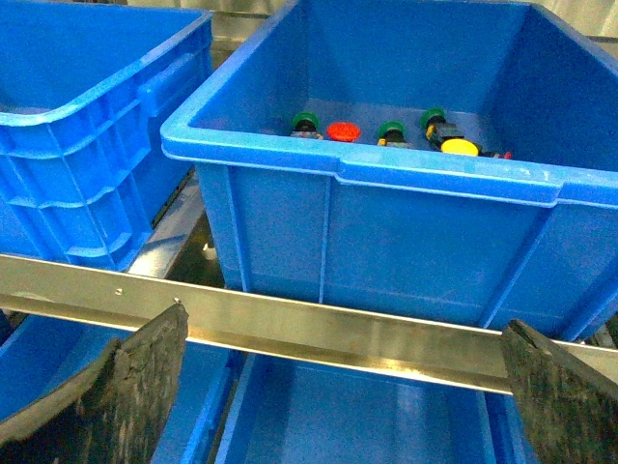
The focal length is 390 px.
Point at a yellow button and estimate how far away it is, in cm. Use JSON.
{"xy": [454, 145], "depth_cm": 51.2}
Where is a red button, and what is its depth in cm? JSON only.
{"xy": [340, 130], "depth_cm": 54.5}
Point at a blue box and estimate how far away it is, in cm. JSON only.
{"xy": [108, 188], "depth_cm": 32.9}
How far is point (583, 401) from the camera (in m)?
0.075
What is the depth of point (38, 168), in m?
0.288
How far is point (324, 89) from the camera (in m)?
0.654
